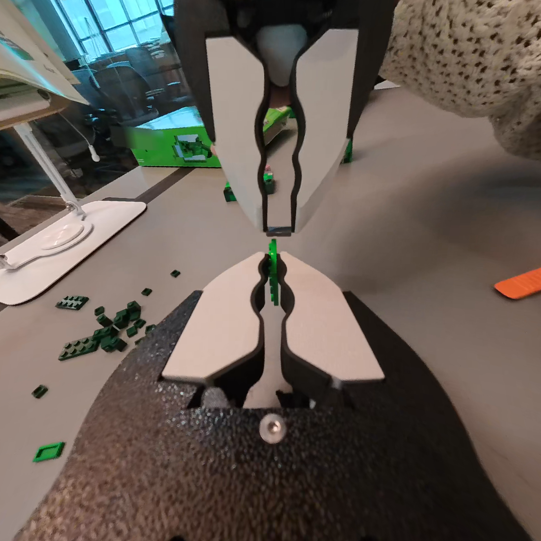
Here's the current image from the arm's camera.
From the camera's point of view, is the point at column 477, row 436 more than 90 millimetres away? Yes.
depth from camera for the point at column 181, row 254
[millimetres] I'd estimate 284 millimetres.
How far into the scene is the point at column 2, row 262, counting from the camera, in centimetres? The camera is 30.1 centimetres from the point at column 2, row 262.
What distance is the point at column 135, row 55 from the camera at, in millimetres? Its depth is about 2954 millimetres.
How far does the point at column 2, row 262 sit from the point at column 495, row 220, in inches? Approximately 23.2 inches.
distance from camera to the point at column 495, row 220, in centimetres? That's 23.0 centimetres.
